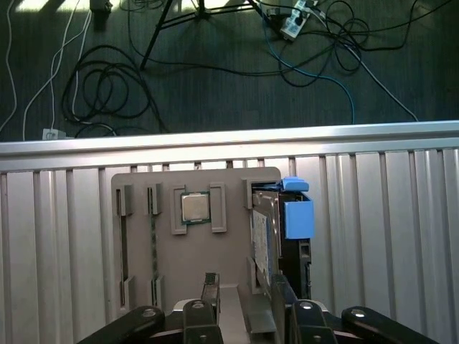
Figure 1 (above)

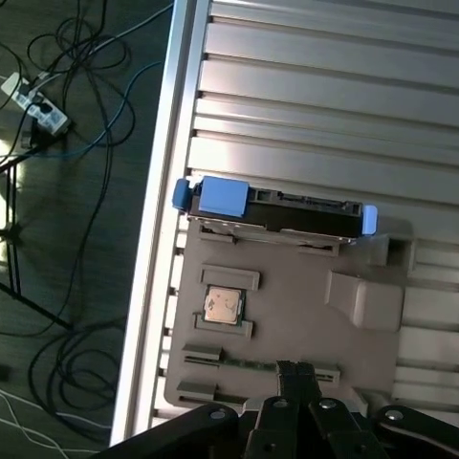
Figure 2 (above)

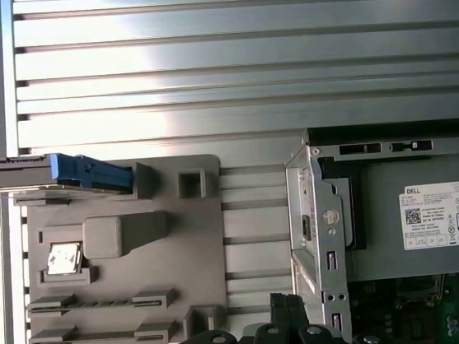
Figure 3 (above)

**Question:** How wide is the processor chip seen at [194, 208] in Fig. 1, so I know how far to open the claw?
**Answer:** About 1.3 inches, judging by the image.

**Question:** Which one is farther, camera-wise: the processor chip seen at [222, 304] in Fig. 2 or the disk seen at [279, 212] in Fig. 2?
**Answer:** The processor chip, by depth.

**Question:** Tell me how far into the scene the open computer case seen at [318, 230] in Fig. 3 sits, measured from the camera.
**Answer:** 7.9 inches or so.

